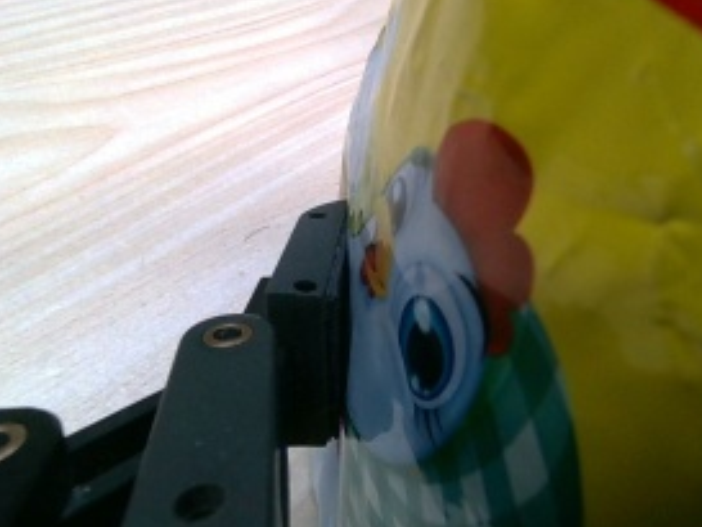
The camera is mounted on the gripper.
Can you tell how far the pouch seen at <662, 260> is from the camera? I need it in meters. 0.043 meters
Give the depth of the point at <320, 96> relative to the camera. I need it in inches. 8.4 inches
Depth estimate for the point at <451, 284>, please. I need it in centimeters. 6.2 centimeters
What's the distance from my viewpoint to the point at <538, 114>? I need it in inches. 2.0 inches
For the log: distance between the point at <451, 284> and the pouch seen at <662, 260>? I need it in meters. 0.024 meters
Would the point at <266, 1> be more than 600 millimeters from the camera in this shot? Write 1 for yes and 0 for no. 0
